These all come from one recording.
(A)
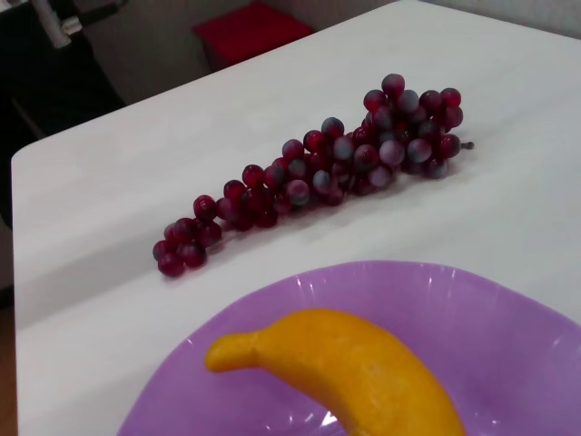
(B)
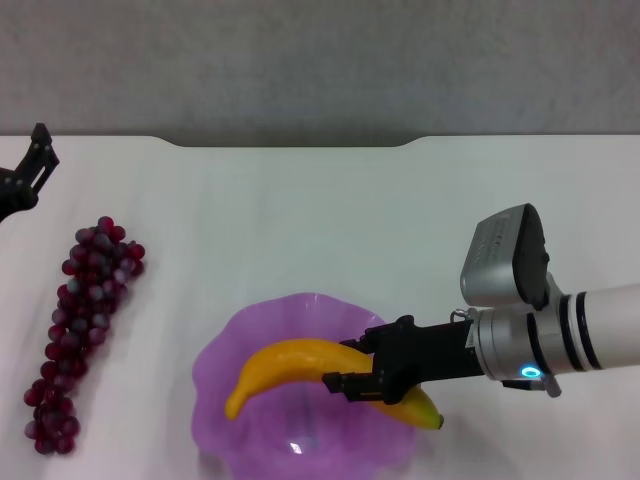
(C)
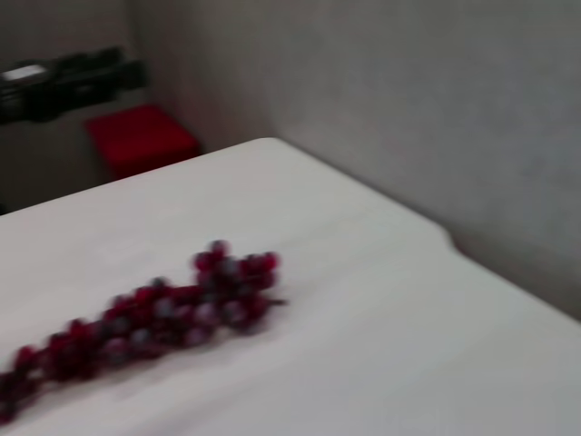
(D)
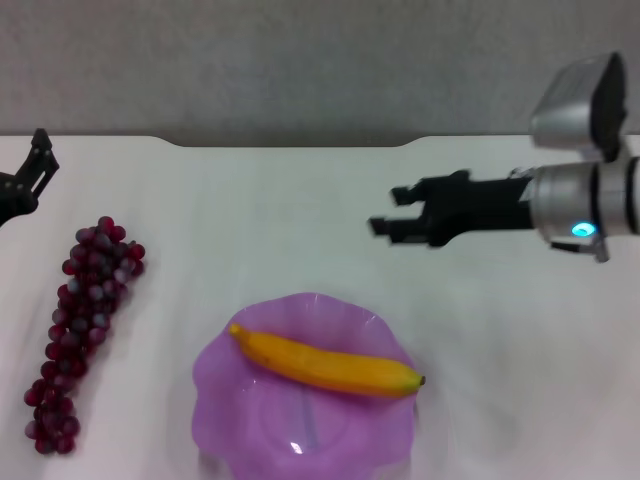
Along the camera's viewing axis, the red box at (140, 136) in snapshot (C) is 1248 mm out.
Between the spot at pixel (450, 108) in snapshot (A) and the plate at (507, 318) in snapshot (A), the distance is 213 mm.
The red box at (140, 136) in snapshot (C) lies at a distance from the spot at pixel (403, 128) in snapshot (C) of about 786 mm.
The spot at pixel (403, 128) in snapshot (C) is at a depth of 627 mm.
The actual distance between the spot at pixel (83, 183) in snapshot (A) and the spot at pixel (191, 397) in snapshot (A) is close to 372 mm.
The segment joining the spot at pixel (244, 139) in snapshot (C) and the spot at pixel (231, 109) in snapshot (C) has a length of 61 mm.
